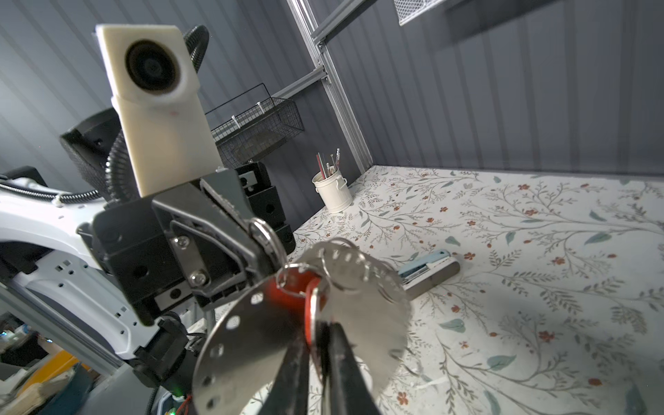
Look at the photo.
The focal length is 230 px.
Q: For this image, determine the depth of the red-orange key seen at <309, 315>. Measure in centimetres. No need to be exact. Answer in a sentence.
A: The red-orange key seen at <309, 315> lies at roughly 8 cm from the camera.
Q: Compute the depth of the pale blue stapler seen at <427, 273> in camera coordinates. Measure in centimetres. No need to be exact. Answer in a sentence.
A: The z-distance from the camera to the pale blue stapler seen at <427, 273> is 38 cm.
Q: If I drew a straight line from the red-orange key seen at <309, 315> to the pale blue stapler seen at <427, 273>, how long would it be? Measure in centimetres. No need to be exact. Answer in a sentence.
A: The red-orange key seen at <309, 315> and the pale blue stapler seen at <427, 273> are 36 cm apart.
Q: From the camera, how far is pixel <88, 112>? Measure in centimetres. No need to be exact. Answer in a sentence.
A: The camera sees pixel <88, 112> at a depth of 57 cm.
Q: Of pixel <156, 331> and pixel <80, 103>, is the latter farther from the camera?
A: Yep.
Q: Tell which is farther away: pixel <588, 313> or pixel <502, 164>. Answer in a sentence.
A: From the camera's viewpoint, the farther of pixel <588, 313> and pixel <502, 164> is pixel <502, 164>.
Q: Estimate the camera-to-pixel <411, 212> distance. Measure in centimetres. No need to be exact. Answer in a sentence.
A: The camera sees pixel <411, 212> at a depth of 57 cm.
